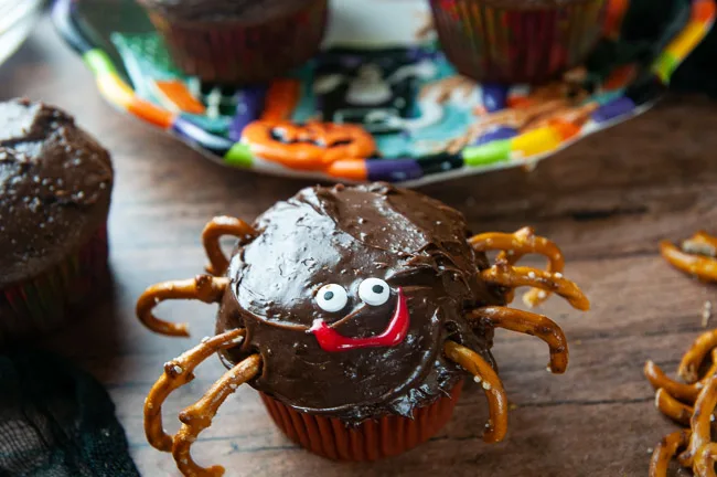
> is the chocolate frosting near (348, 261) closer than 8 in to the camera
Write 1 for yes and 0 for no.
0
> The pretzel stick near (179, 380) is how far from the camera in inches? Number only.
11.6
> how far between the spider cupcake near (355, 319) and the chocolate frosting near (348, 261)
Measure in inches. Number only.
0.7
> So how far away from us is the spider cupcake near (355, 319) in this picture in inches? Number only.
11.3
